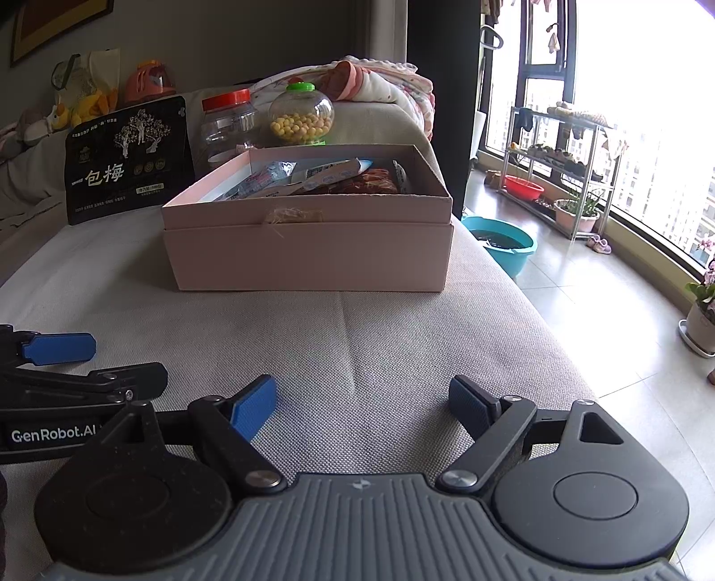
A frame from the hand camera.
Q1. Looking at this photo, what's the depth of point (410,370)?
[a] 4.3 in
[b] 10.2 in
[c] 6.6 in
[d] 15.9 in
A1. c

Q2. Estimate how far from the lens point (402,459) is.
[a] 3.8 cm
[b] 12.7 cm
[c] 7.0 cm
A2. b

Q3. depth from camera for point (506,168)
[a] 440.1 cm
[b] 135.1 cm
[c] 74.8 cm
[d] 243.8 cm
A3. d

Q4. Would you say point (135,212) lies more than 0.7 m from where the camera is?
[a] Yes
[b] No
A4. b

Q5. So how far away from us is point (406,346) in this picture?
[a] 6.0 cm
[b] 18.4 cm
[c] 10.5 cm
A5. b

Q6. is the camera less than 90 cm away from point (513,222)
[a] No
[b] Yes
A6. a

